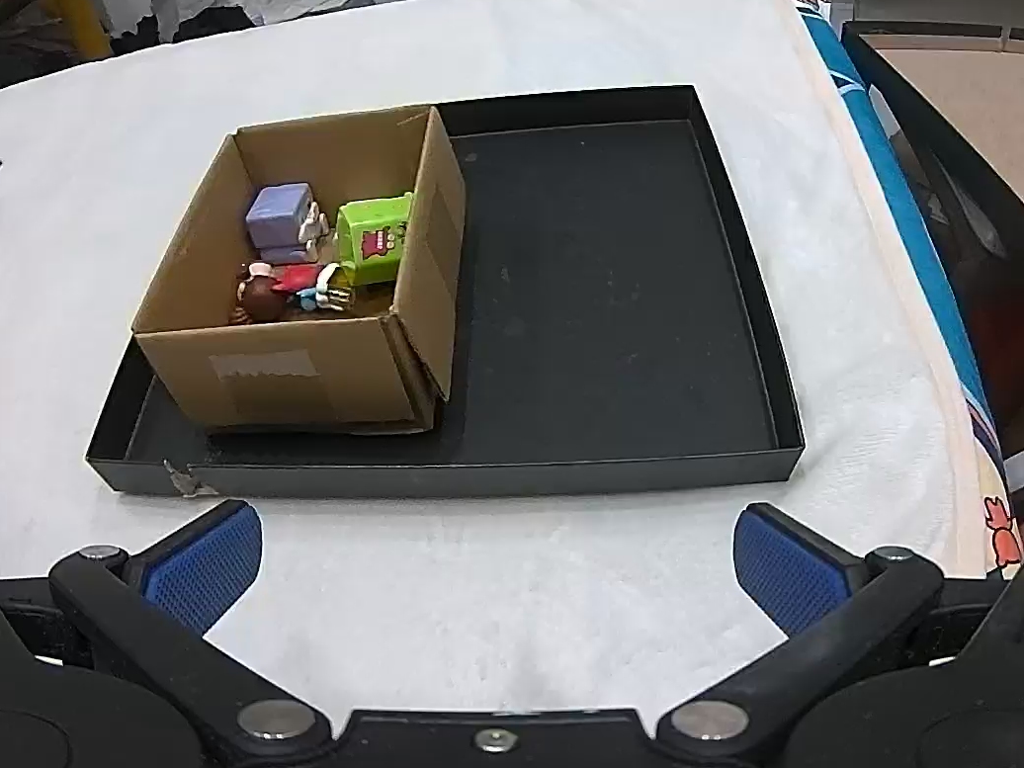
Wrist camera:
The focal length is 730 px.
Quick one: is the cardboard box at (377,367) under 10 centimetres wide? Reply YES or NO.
NO

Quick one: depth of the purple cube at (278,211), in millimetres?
Estimated at 489 millimetres.

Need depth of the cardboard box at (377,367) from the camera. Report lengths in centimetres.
The cardboard box at (377,367) sits about 36.1 centimetres away.

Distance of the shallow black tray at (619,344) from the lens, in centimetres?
The shallow black tray at (619,344) sits about 45.3 centimetres away.

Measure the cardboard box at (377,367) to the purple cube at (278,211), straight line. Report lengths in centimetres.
It's about 18.8 centimetres.

